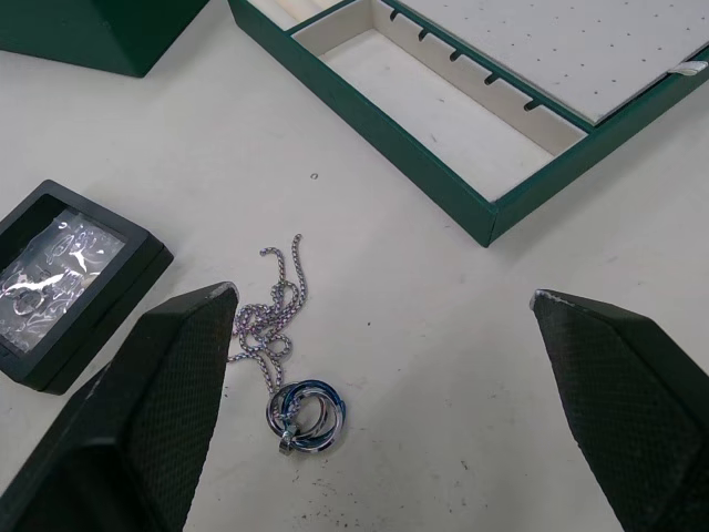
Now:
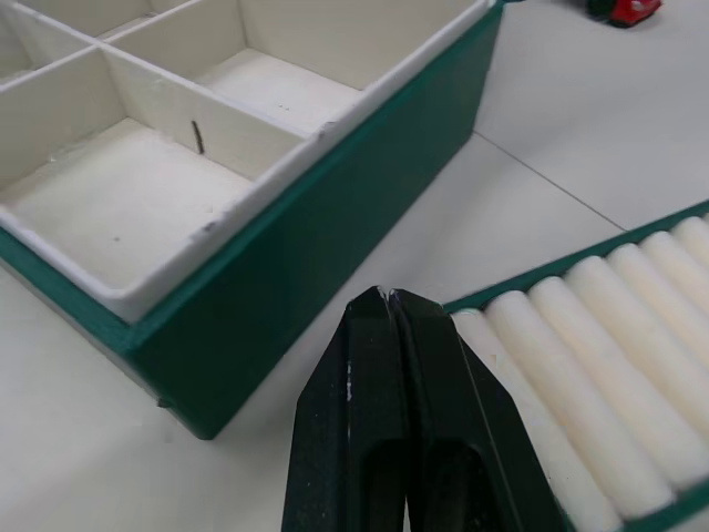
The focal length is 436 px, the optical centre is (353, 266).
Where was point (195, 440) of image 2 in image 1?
[135, 80]
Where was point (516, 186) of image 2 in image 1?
out of view
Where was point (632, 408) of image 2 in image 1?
[324, 0]
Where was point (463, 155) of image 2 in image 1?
out of view
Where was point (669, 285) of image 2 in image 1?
out of view
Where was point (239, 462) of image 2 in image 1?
[157, 81]
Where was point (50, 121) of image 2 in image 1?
out of view
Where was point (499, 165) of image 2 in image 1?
out of view
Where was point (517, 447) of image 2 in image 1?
on the gripper
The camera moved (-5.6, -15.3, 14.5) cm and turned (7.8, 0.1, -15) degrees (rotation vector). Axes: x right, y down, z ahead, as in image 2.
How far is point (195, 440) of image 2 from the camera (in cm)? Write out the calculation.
In image 1: (135, 80)
Lens distortion: small
With the camera's turn undone = (135, 80) rotated by (-7.8, -0.1, 15) degrees = (191, 100)
Shift in y = 100 - 440 = -340 px
Pixels from centre = 100 - 266 = -166 px
Depth = (focal length * move down - pixels from centre * move ahead) / shift = (436 * (-15.3) - (-166) * 14.5) / (-340) = (-6670.8 - (-2407)) / (-340) = -4263.8 / (-340) = 12.5 cm
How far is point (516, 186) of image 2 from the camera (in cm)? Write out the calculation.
In image 1: out of view, so can't triangulate
Depth by eye ≈ 18.5 cm
